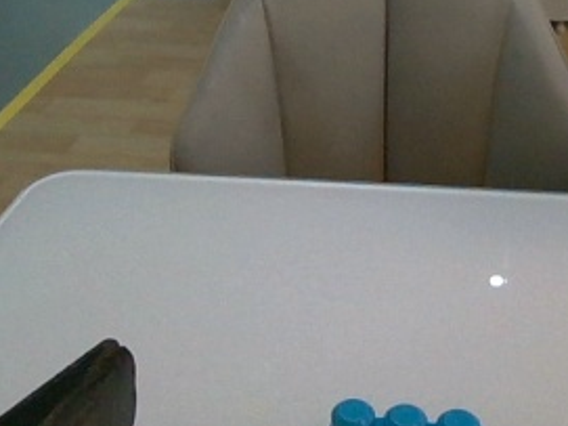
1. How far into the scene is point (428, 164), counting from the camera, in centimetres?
98.1 centimetres
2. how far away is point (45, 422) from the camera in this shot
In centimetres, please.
8.5 centimetres
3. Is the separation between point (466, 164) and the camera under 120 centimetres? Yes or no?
yes
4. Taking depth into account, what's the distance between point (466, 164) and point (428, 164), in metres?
0.045 metres
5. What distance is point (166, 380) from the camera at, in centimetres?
63.4 centimetres
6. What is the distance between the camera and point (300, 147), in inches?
39.1 inches
